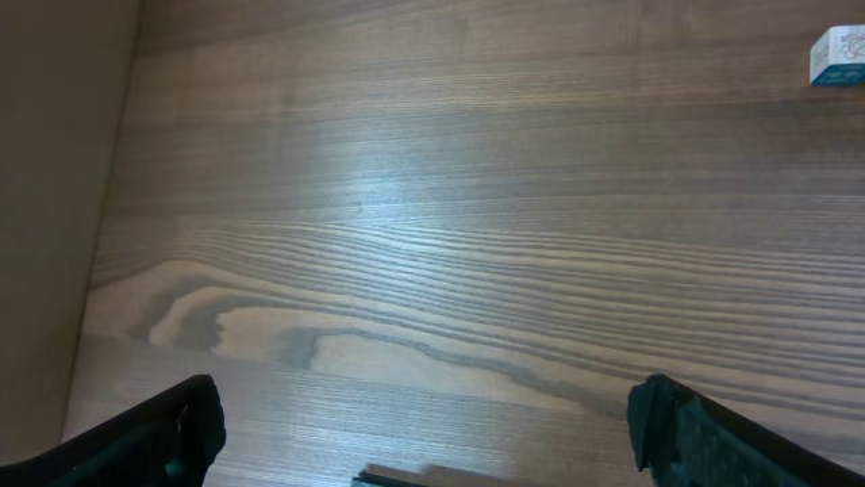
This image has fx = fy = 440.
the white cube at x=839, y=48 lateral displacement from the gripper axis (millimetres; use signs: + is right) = +301
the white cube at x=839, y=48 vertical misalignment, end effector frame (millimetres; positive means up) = +61
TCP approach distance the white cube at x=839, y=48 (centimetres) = 28.4
